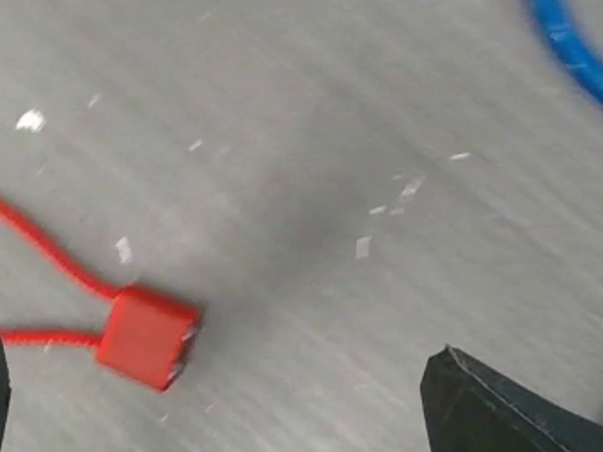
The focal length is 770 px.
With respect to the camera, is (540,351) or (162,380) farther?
(540,351)

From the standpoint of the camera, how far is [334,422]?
309mm

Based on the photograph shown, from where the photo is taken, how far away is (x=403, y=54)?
12.12 inches

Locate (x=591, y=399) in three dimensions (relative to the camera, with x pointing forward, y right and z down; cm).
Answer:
(31.0, 11.4, 6.9)

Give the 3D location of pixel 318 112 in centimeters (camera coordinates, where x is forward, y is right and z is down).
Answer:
(30.8, 0.6, -4.4)

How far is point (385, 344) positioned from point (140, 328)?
9.7 cm

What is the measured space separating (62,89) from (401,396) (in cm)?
18.4

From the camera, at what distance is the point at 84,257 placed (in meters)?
0.308

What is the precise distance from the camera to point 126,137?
30.7 centimetres

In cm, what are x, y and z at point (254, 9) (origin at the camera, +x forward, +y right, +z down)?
(30.7, -1.9, -8.5)

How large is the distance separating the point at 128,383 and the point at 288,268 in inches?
3.20

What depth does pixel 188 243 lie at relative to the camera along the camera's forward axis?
0.308m

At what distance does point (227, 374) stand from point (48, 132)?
0.404 ft

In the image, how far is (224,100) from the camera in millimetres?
307

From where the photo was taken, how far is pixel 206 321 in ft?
1.011

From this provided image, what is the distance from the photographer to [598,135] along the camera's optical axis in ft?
1.013

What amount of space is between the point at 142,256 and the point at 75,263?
0.093 ft

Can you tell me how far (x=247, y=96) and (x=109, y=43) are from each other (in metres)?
0.060

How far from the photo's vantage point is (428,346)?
309 mm
